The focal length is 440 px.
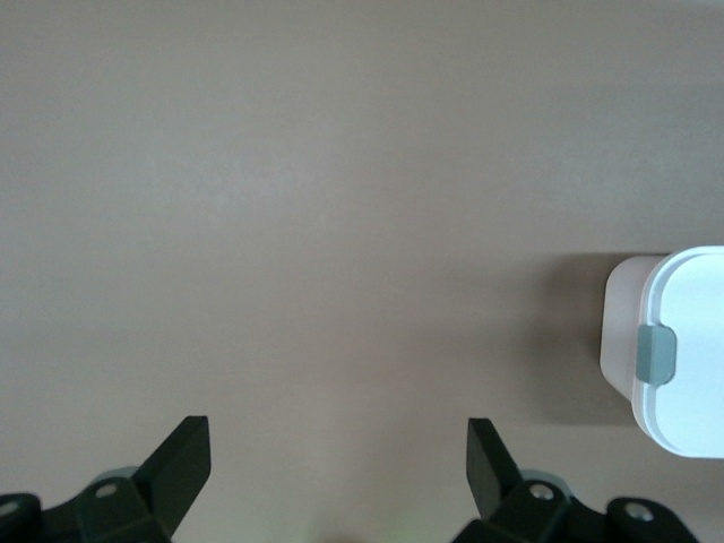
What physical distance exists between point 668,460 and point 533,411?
224mm

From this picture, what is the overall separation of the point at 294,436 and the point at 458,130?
515 millimetres

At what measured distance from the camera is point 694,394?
493 millimetres

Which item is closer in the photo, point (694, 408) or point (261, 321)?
point (694, 408)

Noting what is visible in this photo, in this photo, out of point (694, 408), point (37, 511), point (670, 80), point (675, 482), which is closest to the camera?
point (37, 511)

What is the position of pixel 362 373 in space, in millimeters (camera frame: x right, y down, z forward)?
(-5, 147, 662)

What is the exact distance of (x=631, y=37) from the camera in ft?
1.941

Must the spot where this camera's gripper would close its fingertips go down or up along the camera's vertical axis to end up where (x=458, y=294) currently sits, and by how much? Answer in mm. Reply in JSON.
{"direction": "up", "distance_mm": 35}

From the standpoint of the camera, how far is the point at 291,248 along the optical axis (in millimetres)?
640

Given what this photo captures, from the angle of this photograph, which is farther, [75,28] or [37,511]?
[75,28]

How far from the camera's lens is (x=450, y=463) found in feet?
2.220

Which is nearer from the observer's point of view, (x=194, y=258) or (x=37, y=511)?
(x=37, y=511)

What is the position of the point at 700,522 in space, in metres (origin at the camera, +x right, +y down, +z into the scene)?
(0.521, 0.382, 0.679)

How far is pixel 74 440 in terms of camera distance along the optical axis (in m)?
0.686

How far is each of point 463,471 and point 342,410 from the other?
8.34 inches

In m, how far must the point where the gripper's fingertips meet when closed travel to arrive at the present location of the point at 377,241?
0.485

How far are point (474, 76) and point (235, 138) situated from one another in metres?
0.345

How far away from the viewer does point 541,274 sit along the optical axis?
25.04 inches

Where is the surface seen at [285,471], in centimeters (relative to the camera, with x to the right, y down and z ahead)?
(-12.5, 30.6, 68.5)

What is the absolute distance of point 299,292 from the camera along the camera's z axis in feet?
2.125

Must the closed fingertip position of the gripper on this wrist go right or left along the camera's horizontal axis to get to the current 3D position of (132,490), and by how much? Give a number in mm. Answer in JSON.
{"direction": "left", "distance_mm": 47}

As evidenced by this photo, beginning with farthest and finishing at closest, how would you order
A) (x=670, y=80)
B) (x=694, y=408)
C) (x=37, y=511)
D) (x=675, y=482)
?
(x=675, y=482) → (x=670, y=80) → (x=694, y=408) → (x=37, y=511)

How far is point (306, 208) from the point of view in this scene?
0.632 metres

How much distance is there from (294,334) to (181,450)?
0.531 meters

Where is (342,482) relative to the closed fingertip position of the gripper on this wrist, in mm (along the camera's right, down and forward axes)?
(-26, 261, 521)

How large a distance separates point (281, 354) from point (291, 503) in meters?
0.246

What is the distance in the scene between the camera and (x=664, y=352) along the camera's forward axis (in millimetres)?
480
